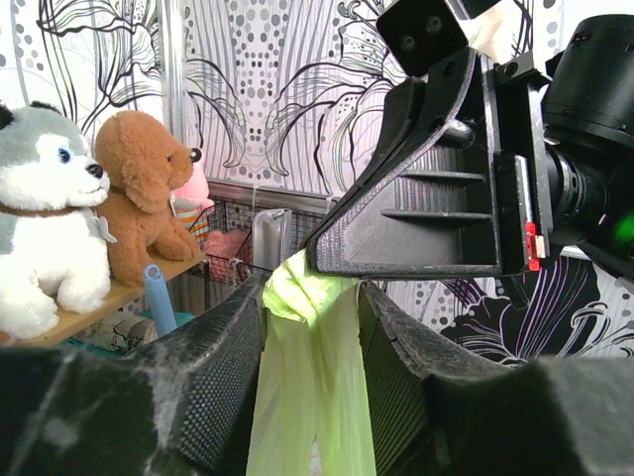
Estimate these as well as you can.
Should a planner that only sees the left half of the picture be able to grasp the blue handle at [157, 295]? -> yes
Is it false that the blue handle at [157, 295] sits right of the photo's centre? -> yes
